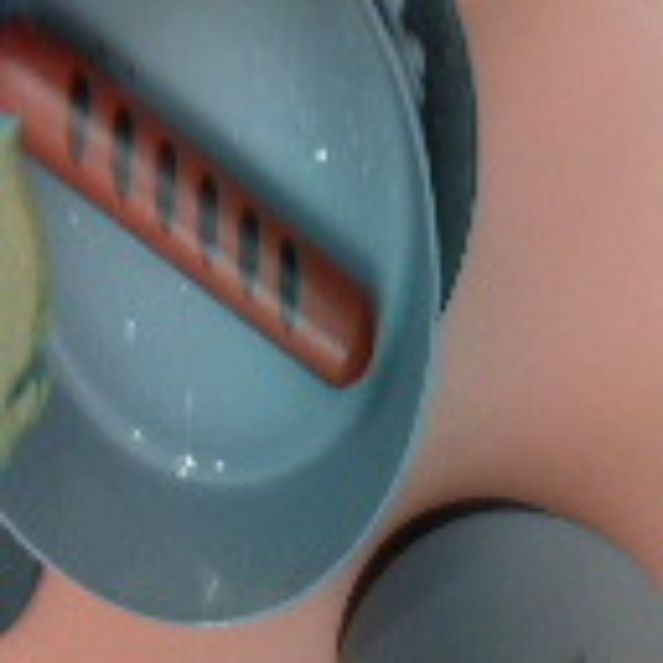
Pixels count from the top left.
Question: Which of the two, the small grey pan located at (235, 442) or the brown sausage located at (220, 220), is further from the camera?
Answer: small grey pan

Question: The brown sausage located at (220, 220) to the small grey pan located at (235, 442), how far (cm)? Number only.
Answer: 5.2

Question: Estimate the distance between the camera and the point at (59, 468). In cm, please. Number only.
Answer: 16.2

Question: Okay, the point at (225, 38) versus the point at (235, 370): which one's closer to the camera?
Answer: point at (225, 38)

Question: Work out how far the point at (292, 142) is from the camera's viewpoint. In cm, please. Number only.
Answer: 14.9

Question: From this vantage point, how far off is the point at (173, 23) (cm)? Number only.
Answer: 14.2

